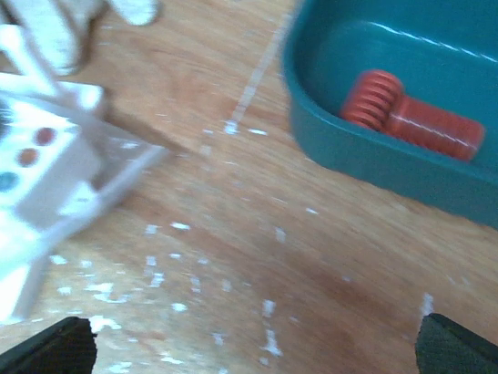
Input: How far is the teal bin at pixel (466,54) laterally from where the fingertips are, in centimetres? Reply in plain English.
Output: Approximately 15.9 centimeters right.
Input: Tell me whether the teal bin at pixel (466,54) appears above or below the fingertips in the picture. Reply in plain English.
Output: The teal bin at pixel (466,54) appears above the fingertips in the picture.
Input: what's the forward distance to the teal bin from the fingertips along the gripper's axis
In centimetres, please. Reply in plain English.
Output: The teal bin: 22.5 centimeters.
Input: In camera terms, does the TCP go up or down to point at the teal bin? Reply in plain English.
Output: Shift up.
